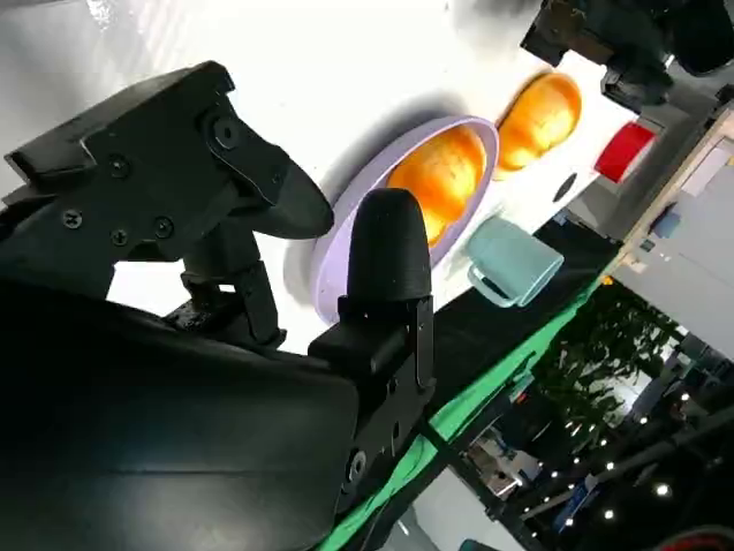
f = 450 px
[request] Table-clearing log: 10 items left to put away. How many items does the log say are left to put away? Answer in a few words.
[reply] 10 items
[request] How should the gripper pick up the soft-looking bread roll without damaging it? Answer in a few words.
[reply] Grip gently, without squeezing
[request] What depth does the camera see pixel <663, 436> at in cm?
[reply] 441.3
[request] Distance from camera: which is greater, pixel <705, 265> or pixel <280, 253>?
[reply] pixel <705, 265>
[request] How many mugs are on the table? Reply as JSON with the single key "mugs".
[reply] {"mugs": 1}
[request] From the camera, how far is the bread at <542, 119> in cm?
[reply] 37.8
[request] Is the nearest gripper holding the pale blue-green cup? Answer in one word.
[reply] No
